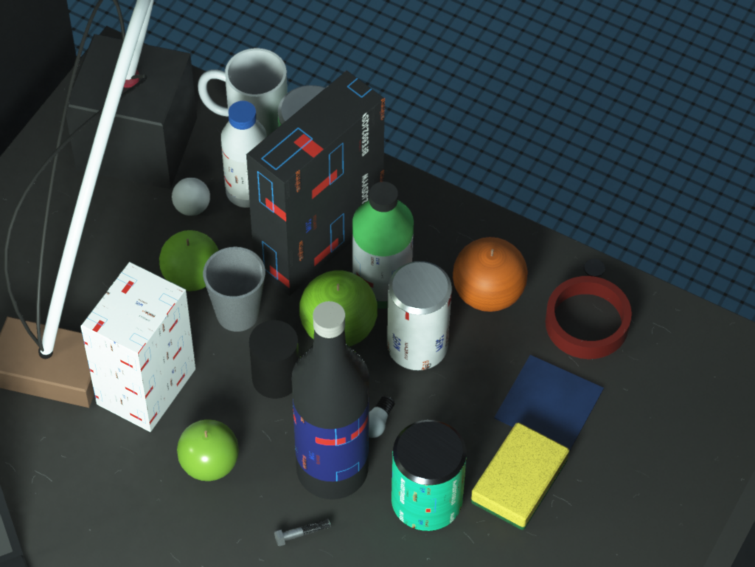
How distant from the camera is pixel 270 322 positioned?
2.285 metres

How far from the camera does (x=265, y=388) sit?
90.94 inches

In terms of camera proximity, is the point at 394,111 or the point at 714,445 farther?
the point at 394,111

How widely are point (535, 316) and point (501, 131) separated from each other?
1293 millimetres

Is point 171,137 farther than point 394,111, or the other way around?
point 394,111

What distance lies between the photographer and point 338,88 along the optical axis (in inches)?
89.85

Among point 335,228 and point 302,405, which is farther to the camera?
point 335,228

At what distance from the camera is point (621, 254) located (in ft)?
11.505

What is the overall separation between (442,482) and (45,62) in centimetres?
82.9

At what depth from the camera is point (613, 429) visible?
2306 millimetres

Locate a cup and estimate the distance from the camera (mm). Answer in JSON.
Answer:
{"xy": [235, 286], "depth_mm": 2377}

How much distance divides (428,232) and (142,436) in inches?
15.95

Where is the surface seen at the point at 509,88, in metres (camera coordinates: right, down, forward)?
(0.226, -0.331, 3.690)

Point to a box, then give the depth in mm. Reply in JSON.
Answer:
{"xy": [315, 180], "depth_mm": 2266}

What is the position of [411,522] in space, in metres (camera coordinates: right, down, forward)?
(0.035, 0.245, 2.226)

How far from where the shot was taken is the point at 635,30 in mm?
3762

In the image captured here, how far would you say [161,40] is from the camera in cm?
374.2

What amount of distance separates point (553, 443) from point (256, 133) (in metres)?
0.470

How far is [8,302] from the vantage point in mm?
2387
